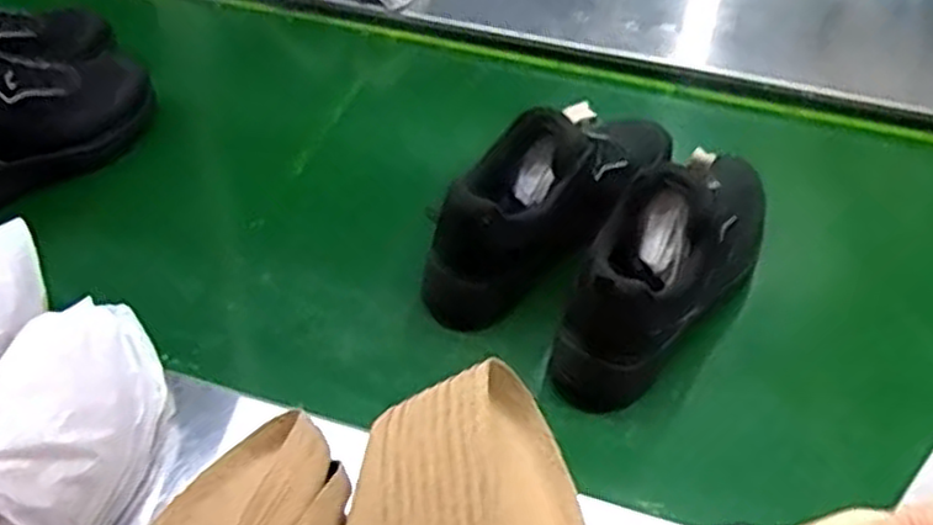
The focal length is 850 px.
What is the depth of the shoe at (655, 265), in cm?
70.7
